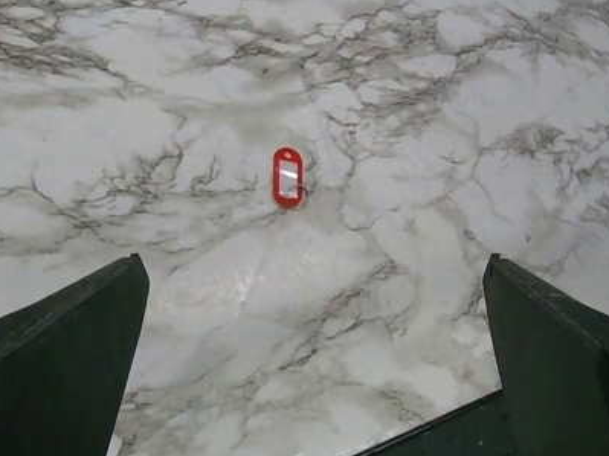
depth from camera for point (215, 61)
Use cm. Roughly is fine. about 45 cm
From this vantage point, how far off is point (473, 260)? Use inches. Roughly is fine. about 20 in
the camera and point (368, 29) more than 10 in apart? yes
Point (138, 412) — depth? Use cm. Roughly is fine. about 35 cm
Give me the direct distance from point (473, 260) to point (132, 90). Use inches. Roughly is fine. about 12 in
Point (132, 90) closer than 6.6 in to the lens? no
